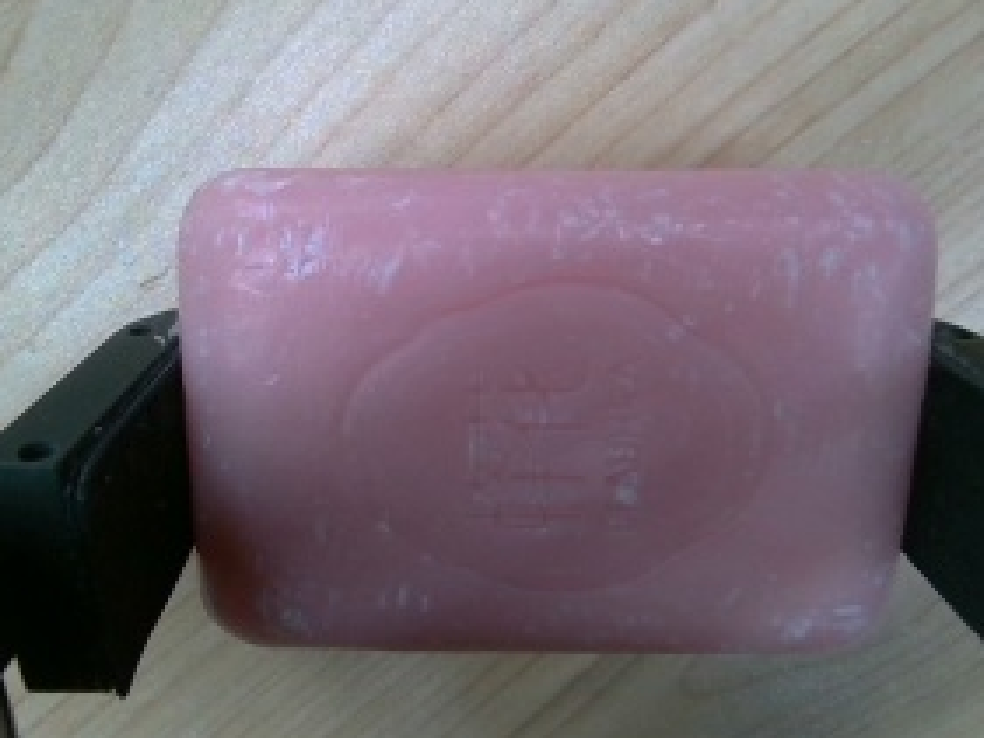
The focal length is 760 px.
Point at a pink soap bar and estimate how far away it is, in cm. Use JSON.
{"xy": [555, 379], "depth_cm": 6.9}
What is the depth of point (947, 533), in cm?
7.1
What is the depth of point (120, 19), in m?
0.099
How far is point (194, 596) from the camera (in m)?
0.112
